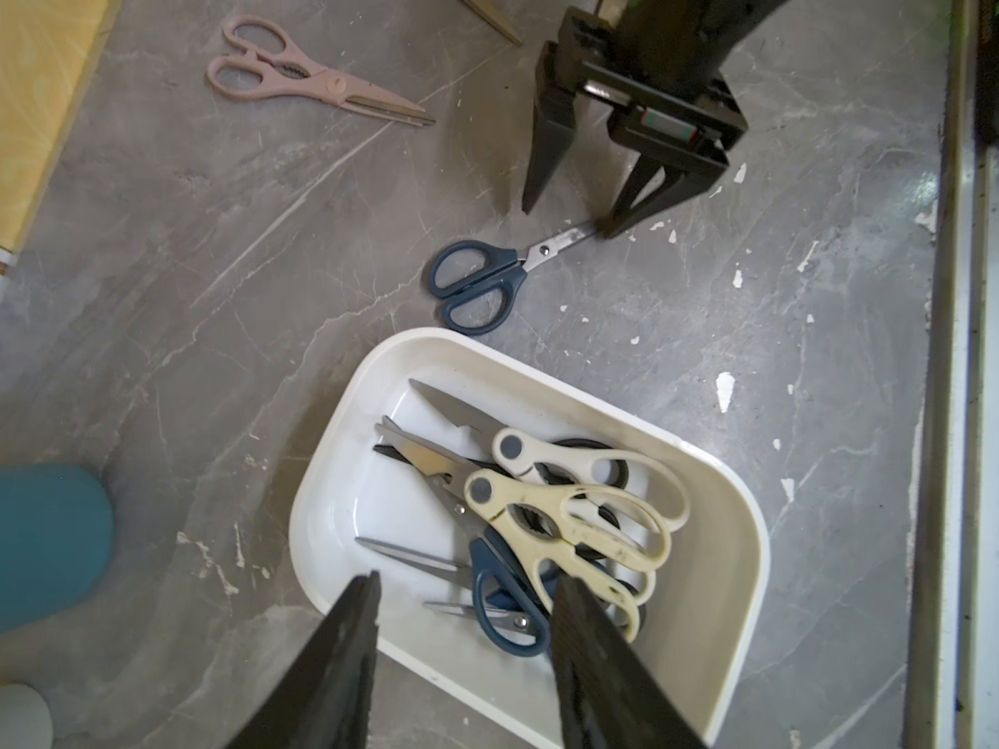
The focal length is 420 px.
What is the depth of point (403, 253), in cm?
32.7
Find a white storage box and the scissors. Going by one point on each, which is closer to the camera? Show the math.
White storage box: pixel (363, 495), depth ≈ 29.5 cm
Scissors: pixel (313, 79), depth ≈ 35.2 cm
Comparison: 29.5 < 35.2
Closer: white storage box
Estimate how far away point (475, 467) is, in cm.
27.5
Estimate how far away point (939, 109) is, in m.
0.314
